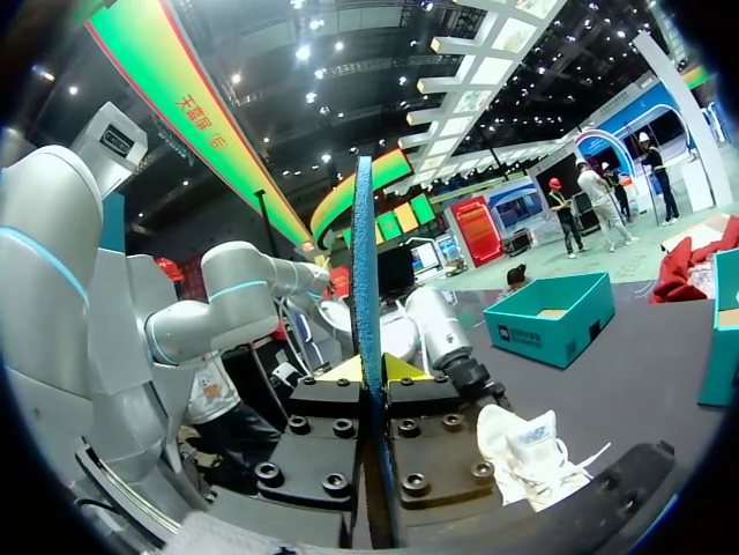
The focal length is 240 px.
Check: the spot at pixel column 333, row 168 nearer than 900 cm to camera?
Yes

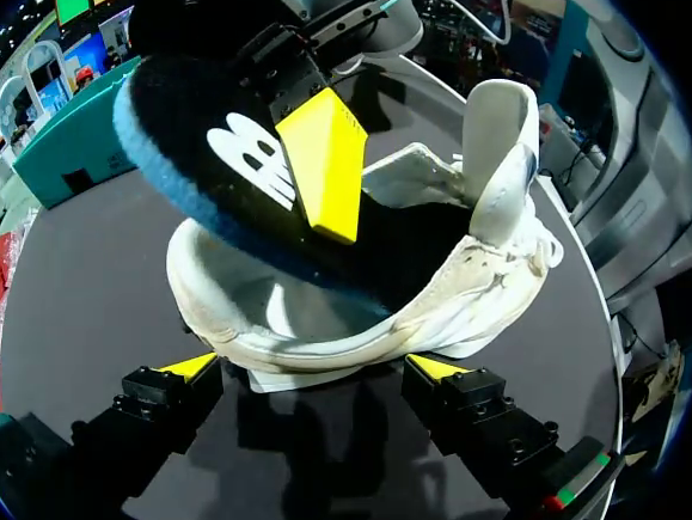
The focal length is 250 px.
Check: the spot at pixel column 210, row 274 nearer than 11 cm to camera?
Yes

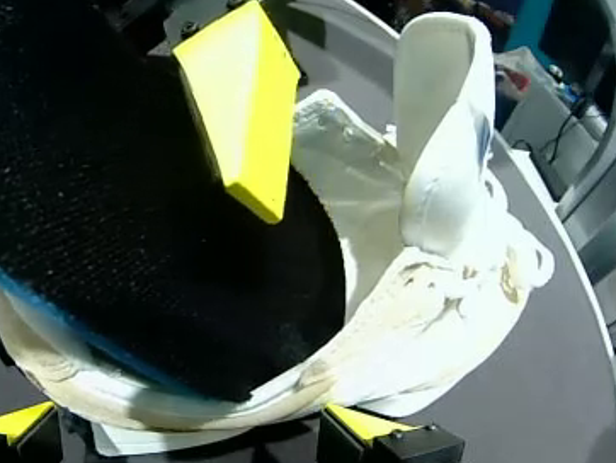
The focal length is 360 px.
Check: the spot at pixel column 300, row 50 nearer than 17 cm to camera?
No

